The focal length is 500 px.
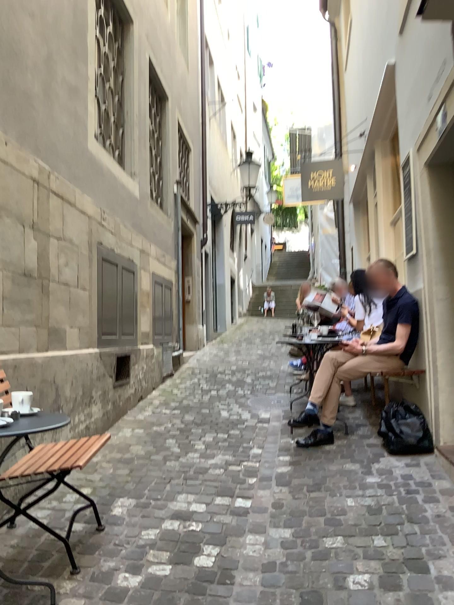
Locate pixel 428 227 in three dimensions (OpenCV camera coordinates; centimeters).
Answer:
(139, -51, 349)

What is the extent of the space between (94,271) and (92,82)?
5.19 feet

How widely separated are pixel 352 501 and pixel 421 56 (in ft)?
9.39

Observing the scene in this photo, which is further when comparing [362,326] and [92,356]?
[362,326]

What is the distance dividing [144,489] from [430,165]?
9.17 feet

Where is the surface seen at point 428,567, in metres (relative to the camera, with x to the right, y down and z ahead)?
(0.83, 1.10, 2.08)

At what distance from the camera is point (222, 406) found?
4980 mm

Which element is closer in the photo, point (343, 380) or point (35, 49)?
point (35, 49)

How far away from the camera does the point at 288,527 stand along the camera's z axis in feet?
8.29

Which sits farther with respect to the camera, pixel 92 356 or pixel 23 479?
pixel 92 356

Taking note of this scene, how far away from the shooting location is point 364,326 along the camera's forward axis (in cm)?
476

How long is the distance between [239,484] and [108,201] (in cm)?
274

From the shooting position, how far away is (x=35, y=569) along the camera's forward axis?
2.14m

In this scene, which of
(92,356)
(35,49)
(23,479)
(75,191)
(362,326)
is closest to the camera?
(23,479)

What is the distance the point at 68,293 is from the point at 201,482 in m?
1.58

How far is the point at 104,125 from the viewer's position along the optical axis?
15.0 ft

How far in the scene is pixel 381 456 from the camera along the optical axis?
3383mm

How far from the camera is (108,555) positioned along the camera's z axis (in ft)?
7.46

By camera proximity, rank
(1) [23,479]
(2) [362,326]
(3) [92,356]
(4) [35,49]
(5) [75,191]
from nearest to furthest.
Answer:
1. (1) [23,479]
2. (4) [35,49]
3. (5) [75,191]
4. (3) [92,356]
5. (2) [362,326]

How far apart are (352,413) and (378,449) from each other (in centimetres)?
95

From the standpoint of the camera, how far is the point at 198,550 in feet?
7.62

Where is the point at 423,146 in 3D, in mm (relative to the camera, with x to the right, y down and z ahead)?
(1302, -1029, 3363)

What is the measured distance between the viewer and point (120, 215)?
4.86 meters
